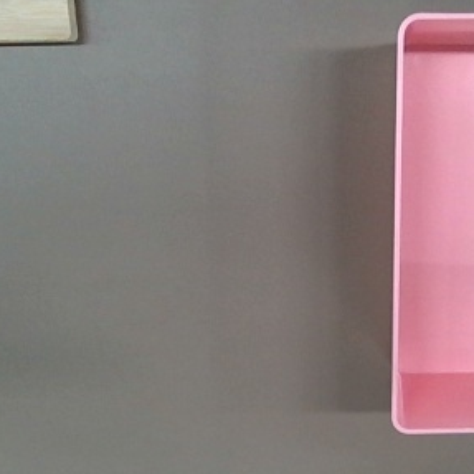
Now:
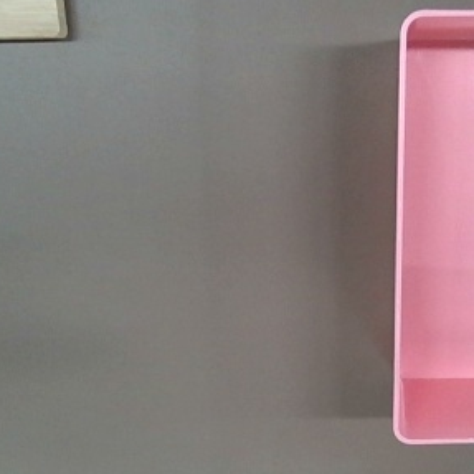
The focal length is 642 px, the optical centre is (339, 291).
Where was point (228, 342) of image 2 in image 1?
[231, 337]
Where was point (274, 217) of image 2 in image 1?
[276, 215]
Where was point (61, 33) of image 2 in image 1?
[72, 37]
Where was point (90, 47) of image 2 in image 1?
[99, 50]
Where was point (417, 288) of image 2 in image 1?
[414, 284]
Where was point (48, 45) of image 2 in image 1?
[59, 48]
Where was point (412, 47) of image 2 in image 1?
[409, 50]
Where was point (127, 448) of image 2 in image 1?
[131, 442]
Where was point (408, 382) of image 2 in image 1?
[406, 376]
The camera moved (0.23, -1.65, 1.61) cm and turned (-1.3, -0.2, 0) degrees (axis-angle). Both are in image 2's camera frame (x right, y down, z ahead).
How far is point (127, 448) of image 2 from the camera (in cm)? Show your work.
Same point in image 1: (131, 442)
Lens distortion: small
Corrected for the turn = (131, 442) rotated by (1.3, 0.2, 0) degrees = (135, 427)
Disparity in y = 427 − 448 = -21 px
Pixels from centre = 427 − 291 = 136 px
Depth = (focal length × move down − pixels from centre × move ahead) / disparity = (642 × (-1.65) − 136 × 1.61) / (-21) = (-1059.3 − 218.96) / (-21) = -1278.26 / (-21) = 60.9 cm
